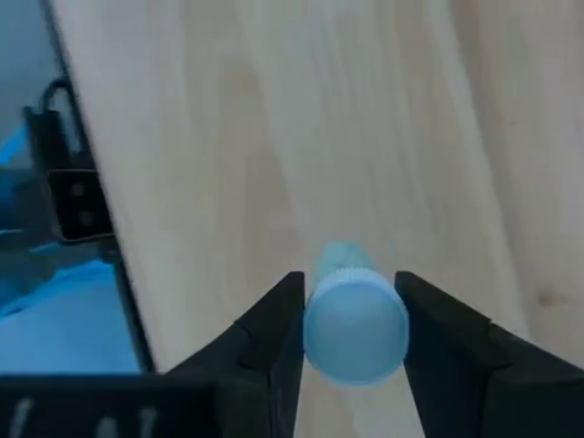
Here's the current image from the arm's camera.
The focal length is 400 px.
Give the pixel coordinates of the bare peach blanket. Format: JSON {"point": null}
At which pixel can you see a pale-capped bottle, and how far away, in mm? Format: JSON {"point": [353, 319], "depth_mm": 86}
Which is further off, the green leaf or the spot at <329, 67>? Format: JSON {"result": null}
